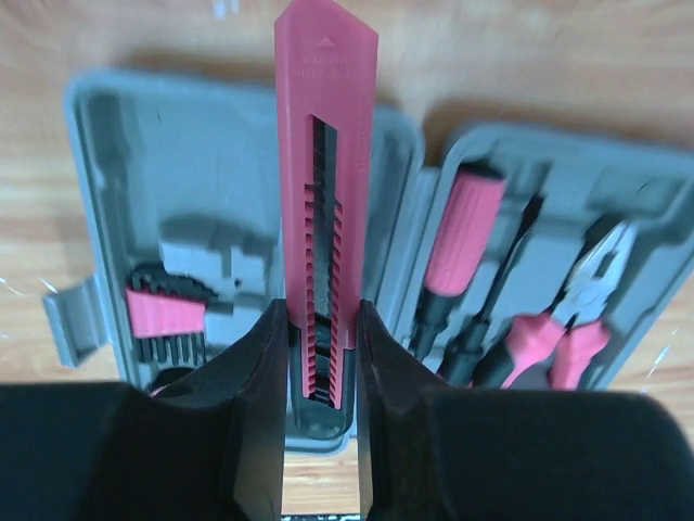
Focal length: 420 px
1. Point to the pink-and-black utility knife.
[323, 152]
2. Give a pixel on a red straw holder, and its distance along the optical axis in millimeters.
I can't find the red straw holder in this picture.
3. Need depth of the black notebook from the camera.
This image doesn't seem to have a black notebook in it.
